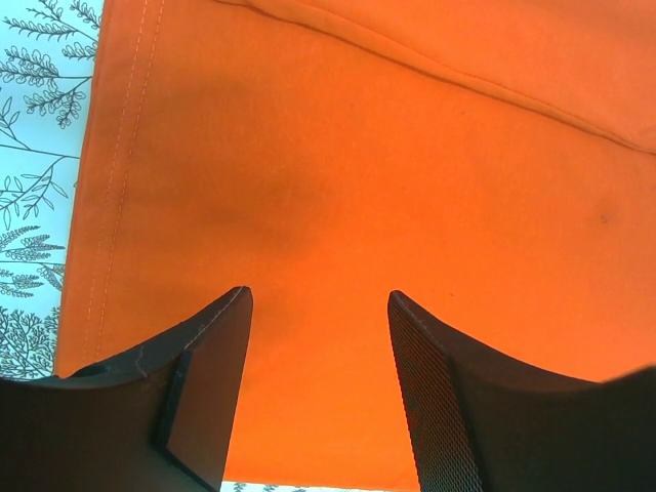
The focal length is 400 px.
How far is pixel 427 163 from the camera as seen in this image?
8.12 inches

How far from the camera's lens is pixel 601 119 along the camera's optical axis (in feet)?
0.702

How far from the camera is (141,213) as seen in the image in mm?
188

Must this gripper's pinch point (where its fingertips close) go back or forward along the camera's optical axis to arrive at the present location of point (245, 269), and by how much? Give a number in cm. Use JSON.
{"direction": "forward", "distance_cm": 5.7}

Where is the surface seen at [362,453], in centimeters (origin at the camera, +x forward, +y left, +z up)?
(25.8, -2.7, -13.2)

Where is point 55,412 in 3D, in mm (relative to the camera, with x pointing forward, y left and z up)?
(47, 31, -19)

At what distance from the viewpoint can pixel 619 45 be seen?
7.81 inches

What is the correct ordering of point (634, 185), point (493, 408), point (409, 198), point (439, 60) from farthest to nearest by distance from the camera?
1. point (634, 185)
2. point (409, 198)
3. point (439, 60)
4. point (493, 408)

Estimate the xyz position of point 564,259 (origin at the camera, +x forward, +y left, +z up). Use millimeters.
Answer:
(240, -147, -6)

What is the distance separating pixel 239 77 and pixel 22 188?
0.359 feet

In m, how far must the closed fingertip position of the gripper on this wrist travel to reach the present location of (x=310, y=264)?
0.064

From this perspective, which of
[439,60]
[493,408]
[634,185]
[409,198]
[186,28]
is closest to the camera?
[493,408]

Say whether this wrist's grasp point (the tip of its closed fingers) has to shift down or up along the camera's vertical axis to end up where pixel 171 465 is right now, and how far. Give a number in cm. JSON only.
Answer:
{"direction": "down", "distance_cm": 2.3}

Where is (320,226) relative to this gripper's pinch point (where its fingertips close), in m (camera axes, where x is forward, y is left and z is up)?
(0.057, -0.002, 0.030)

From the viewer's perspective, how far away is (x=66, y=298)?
0.193 metres

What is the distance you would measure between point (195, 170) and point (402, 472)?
0.771ft

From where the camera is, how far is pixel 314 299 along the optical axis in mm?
219

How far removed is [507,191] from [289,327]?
0.141 meters

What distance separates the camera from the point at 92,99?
17.0 centimetres

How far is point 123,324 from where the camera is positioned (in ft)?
0.665

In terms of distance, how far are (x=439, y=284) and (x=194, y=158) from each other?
0.147 m

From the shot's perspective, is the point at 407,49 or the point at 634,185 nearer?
the point at 407,49

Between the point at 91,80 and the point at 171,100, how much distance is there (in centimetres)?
3.4

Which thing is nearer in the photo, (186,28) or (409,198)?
(186,28)

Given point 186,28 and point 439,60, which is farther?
point 439,60

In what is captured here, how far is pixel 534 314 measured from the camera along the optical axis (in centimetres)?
24.9

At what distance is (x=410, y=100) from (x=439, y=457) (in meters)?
0.162
